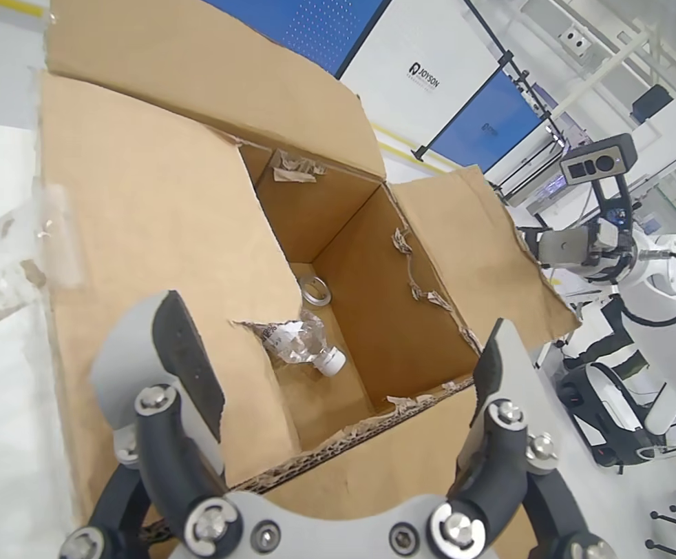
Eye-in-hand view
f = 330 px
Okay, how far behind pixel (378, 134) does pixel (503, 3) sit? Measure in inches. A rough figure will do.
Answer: The range offset of pixel (503, 3) beyond pixel (378, 134) is 80 inches.
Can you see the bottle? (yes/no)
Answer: yes
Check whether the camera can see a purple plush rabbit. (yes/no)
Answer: no
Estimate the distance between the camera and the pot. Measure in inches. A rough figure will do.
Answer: This photo doesn't show any pot.
